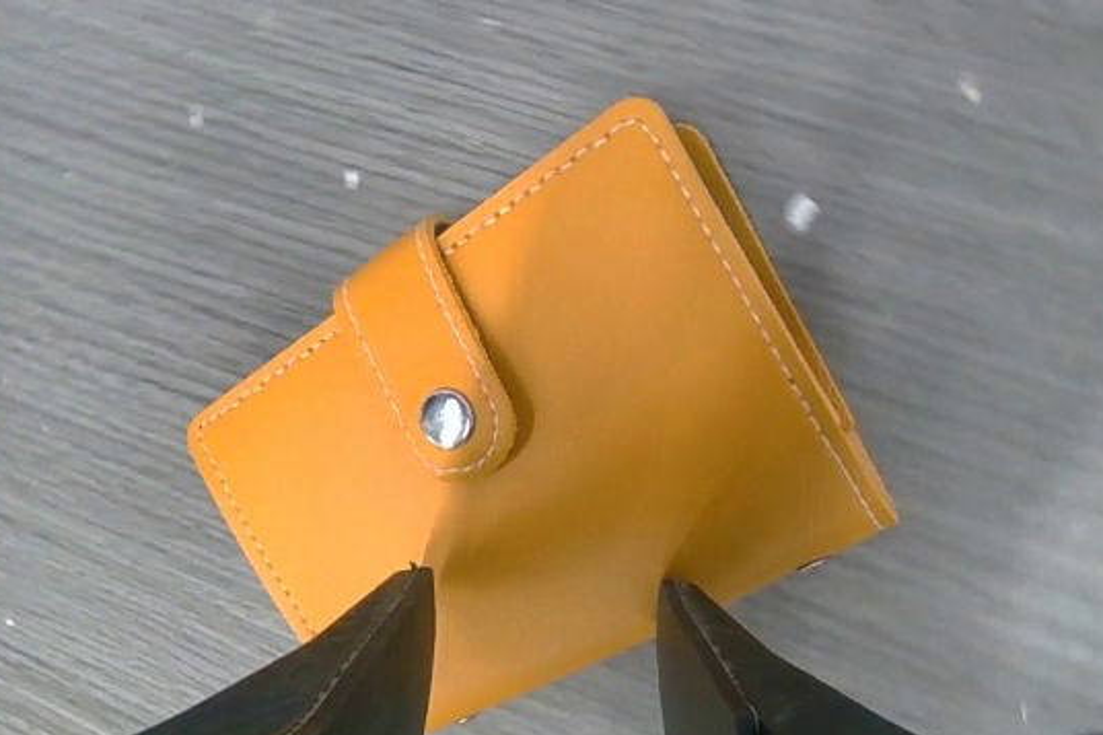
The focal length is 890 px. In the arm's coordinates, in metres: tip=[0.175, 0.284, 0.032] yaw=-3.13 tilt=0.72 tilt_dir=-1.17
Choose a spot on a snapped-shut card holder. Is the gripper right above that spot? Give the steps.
Snapped-shut card holder: at (552, 423)
Going straight down, the gripper lands at: (539, 595)
Gap right in the image ≈ 0.003 m
Gap up in the image ≈ 0.030 m
Image right, in the arm's axes = (cos(yaw), sin(yaw)) = (cos(-3.13), sin(-3.13)) = (-1.000, -0.012)
Image up, in the arm's axes = (-sin(yaw), cos(yaw)) = (0.012, -1.000)
Move = gap right × image right + gap up × image up = 0.003 × (-1.000, -0.012) + 0.030 × (0.012, -1.000) = (-0.003, -0.030) m
New position = tip + move = (0.175, 0.284) + (-0.003, -0.030) = (0.172, 0.254) m
Distance to move = √((-0.003)² + (-0.030)²) = 0.030 m
Lined up (within 0.02 m)? 0.030 ≥ 0.02, so no
